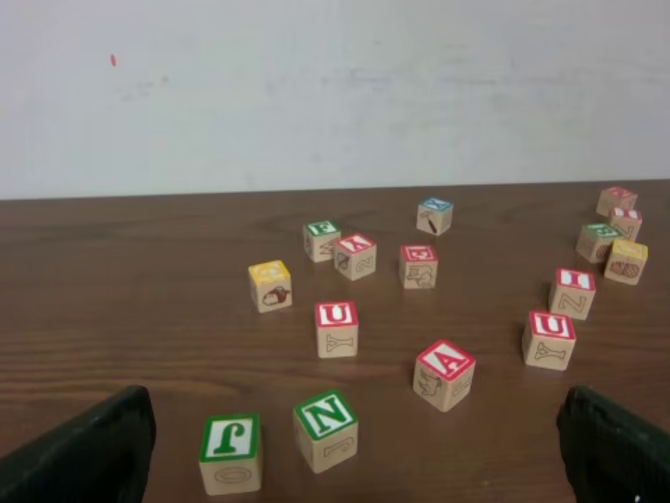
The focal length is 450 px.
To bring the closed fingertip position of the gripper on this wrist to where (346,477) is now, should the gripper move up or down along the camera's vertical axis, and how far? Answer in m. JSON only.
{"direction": "down", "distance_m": 0.098}

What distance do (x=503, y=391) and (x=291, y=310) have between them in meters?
0.185

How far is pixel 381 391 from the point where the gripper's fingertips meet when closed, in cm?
23.6

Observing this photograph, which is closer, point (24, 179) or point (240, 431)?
point (240, 431)

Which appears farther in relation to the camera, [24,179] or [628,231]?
[24,179]

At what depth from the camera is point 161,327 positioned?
1.260ft

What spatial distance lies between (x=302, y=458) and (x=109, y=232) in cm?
37.8

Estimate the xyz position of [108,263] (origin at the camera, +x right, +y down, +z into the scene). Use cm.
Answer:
(-23.2, 1.2, 47.3)

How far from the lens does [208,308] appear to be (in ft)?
1.330

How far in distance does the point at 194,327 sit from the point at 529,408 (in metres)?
0.266

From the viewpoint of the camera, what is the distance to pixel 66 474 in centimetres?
7.1

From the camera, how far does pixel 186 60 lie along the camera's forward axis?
0.539m

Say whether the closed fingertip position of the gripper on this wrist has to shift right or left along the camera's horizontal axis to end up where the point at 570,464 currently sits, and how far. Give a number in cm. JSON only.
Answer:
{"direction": "right", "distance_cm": 4.3}

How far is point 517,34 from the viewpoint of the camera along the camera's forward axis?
0.546 meters

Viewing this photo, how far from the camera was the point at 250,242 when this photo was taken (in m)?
0.505

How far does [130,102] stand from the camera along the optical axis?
0.559m

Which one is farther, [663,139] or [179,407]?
[663,139]

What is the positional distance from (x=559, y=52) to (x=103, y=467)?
0.645 m

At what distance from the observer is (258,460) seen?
0.255m

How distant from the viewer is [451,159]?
2.022ft

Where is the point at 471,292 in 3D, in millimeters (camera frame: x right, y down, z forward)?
(127, 38, 419)

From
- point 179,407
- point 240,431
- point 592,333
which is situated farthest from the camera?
point 592,333

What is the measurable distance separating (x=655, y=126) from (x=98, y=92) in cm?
73.6

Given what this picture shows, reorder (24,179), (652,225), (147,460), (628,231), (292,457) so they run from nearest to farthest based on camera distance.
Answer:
(147,460), (292,457), (628,231), (652,225), (24,179)

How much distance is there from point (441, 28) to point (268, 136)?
0.249 metres

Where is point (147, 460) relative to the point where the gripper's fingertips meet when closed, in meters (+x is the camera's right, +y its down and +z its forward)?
(-0.042, 0.010, 0.001)

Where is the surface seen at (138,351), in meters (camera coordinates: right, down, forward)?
(-0.153, 0.078, 0.360)
